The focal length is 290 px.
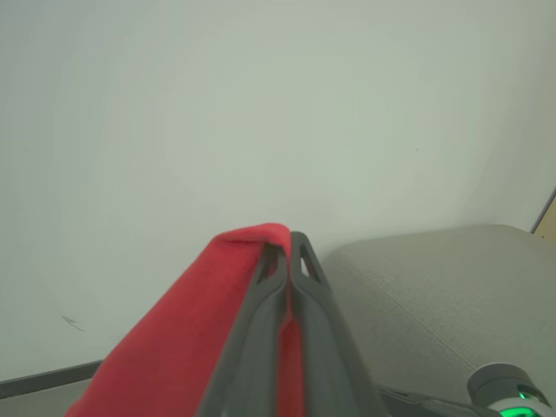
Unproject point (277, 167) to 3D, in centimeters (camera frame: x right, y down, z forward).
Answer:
(-0.3, -8.7, 60.6)

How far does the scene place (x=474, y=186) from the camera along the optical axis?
1.03m

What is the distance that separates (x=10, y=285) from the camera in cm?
48.7

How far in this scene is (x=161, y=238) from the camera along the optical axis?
0.57m

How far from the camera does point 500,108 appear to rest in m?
0.87

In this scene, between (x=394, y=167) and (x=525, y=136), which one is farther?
(x=525, y=136)

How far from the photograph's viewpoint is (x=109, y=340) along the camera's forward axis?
63.2 centimetres

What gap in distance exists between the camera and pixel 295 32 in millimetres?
483

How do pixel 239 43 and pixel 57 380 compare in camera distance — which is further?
pixel 57 380

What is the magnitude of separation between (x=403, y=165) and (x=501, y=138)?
49.7 centimetres

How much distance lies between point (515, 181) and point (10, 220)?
1629 mm

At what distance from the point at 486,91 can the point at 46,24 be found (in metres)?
1.02

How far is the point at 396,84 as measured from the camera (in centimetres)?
63.8

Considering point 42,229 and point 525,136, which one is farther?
point 525,136

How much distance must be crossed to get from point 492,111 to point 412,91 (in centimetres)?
40.0

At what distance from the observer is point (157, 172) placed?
1.658 ft

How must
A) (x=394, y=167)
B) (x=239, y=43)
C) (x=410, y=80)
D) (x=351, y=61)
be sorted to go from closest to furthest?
1. (x=239, y=43)
2. (x=351, y=61)
3. (x=410, y=80)
4. (x=394, y=167)

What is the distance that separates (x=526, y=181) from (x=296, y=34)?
53.53 inches

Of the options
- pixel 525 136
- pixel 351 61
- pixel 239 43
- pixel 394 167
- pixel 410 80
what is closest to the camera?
pixel 239 43

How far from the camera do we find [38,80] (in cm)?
37.3

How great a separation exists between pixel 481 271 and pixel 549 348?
213mm

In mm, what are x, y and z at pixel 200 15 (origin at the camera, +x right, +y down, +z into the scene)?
(-116, -286, 414)

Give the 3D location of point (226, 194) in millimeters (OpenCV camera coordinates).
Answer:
(-106, -29, 584)
